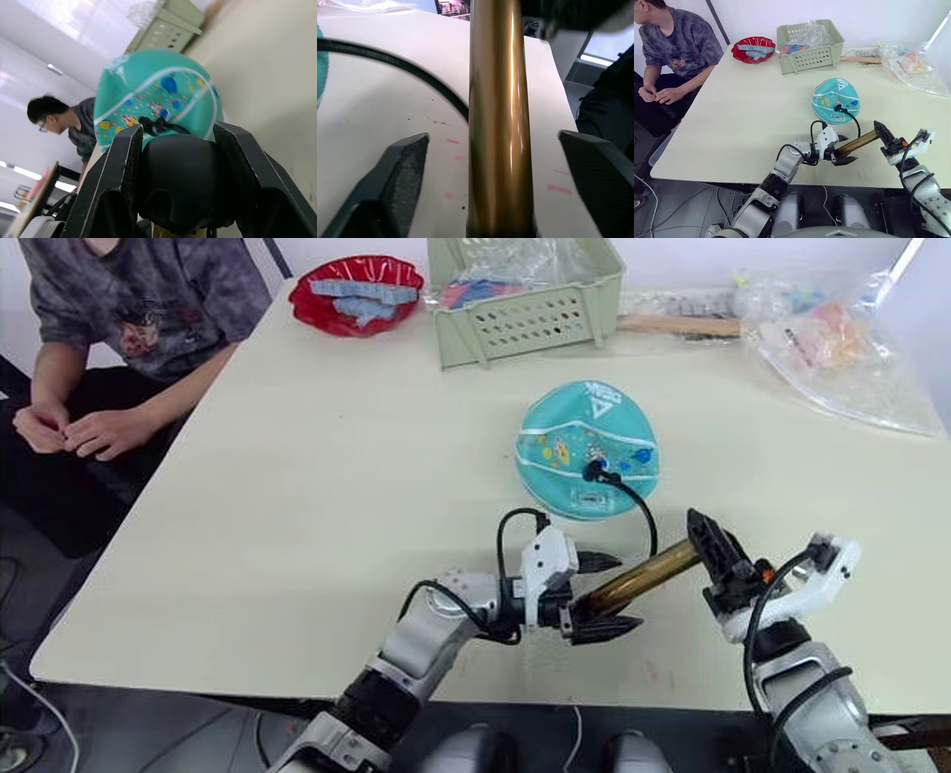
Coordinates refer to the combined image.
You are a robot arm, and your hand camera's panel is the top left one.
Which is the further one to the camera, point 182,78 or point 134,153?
point 182,78

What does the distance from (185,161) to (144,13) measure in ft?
1.769

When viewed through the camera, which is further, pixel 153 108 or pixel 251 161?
pixel 153 108

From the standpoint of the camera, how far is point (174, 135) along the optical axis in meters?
0.088

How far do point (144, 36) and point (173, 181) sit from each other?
460mm

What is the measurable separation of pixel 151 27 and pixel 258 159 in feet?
1.508

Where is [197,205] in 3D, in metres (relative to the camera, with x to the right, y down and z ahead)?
(0.013, 0.028, 0.062)

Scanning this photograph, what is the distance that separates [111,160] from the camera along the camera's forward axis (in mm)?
64

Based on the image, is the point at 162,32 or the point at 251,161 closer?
the point at 251,161

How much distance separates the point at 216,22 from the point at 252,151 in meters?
0.413

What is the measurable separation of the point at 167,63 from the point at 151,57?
0.83 inches

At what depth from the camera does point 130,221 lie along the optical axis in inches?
2.40

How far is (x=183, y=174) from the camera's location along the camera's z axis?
68 mm

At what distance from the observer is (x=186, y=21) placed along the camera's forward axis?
455 millimetres

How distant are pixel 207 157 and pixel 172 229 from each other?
2.8 centimetres

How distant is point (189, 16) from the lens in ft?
1.481

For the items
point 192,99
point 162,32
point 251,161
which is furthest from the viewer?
point 162,32

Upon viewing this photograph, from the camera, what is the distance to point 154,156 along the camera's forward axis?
0.076 meters

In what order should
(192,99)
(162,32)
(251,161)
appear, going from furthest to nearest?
(162,32) > (192,99) > (251,161)

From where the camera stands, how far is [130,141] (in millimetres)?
72

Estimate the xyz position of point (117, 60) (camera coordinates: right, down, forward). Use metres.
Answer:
(-0.048, -0.069, 0.236)

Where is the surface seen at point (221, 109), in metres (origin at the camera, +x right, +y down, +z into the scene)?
(0.070, -0.009, 0.211)

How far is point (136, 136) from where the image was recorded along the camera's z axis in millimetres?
80
